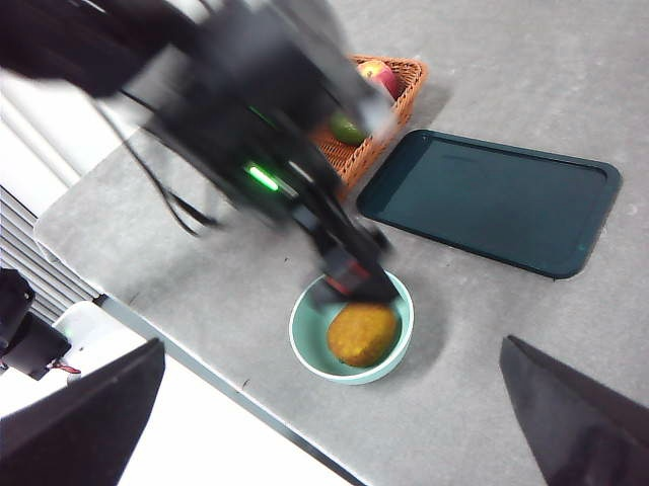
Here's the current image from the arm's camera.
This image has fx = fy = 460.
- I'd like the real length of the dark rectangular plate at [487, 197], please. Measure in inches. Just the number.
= 10.6
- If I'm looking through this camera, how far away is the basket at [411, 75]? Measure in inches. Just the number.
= 25.2
